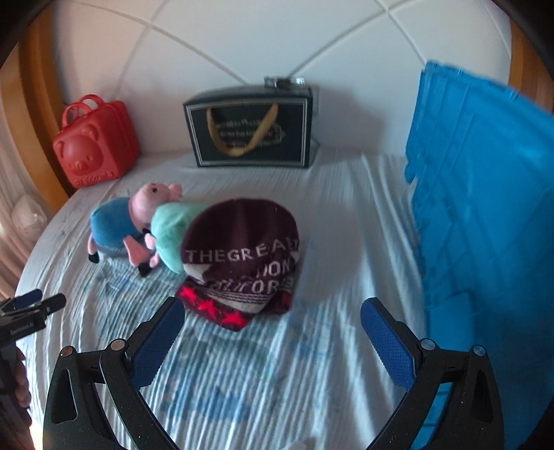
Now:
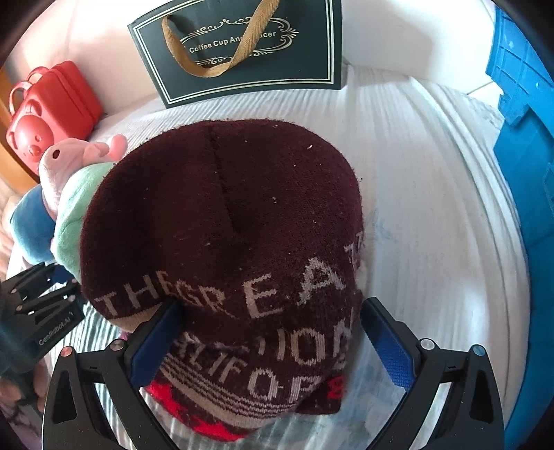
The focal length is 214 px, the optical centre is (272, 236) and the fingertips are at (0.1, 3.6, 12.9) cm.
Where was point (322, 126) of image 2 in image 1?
[292, 195]
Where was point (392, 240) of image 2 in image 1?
[316, 249]
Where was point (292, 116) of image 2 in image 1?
[276, 188]
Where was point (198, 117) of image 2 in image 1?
[221, 180]
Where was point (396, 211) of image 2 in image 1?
[321, 236]
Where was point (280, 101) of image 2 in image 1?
[271, 176]
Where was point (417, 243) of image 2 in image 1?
[330, 250]
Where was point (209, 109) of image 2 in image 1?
[228, 175]
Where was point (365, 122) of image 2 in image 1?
[317, 192]
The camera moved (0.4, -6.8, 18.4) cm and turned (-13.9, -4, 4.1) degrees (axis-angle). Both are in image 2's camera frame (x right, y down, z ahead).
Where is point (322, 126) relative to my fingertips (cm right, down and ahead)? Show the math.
In image 1: (292, 195)
Lens distortion: too large to triangulate
Depth by eye ≈ 20.0 cm
Right of the camera ≈ 5.3 cm
Down from the camera ≈ -11.5 cm
From the fingertips = (right, down, depth) − fingertips = (5.3, -11.5, 20.0) − (0.1, 3.6, 12.9) = (5.2, -15.1, 7.1) cm
Between the fingers? no
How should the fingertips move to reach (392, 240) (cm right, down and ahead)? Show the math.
In image 1: (316, 249)
Lens distortion: too large to triangulate
Depth by eye ≈ 13.7 cm
Right of the camera ≈ 8.6 cm
Down from the camera ≈ 0.3 cm
From the fingertips = (right, down, depth) − fingertips = (8.6, 0.3, 13.7) − (0.1, 3.6, 12.9) = (8.5, -3.3, 0.8) cm
Between the fingers? no
